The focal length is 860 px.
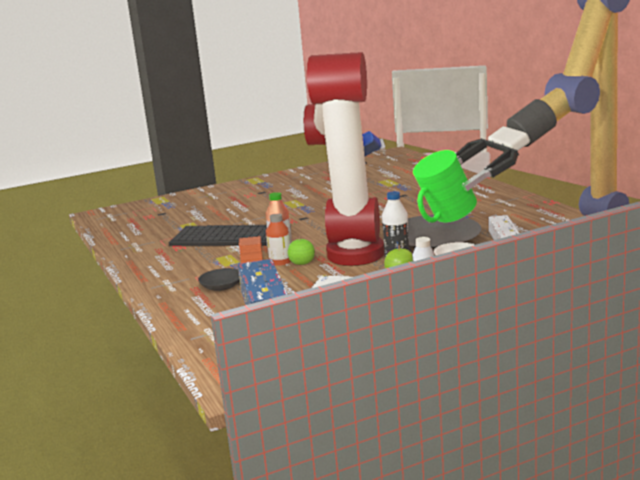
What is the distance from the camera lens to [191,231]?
2320mm

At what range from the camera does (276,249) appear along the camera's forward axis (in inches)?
81.12

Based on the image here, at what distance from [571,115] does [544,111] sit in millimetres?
3282

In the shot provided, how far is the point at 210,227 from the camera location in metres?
2.34

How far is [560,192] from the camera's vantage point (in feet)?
15.63

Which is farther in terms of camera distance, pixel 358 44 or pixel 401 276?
pixel 358 44

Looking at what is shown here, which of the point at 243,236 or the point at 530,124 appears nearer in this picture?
the point at 530,124

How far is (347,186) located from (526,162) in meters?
3.42

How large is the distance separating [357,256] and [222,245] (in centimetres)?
40.6

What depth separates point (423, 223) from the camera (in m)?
2.24

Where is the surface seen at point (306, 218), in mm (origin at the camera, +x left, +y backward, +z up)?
(37, -2393, 60)

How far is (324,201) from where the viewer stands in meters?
2.53

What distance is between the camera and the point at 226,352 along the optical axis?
4.074 ft

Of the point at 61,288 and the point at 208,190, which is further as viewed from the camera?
the point at 61,288

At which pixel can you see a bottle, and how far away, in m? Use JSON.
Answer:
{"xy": [278, 240], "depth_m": 2.052}

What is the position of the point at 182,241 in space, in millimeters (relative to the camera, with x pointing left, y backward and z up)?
(360, -2259, -4)

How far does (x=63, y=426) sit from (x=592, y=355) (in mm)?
1930

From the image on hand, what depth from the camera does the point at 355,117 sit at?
1.91 metres
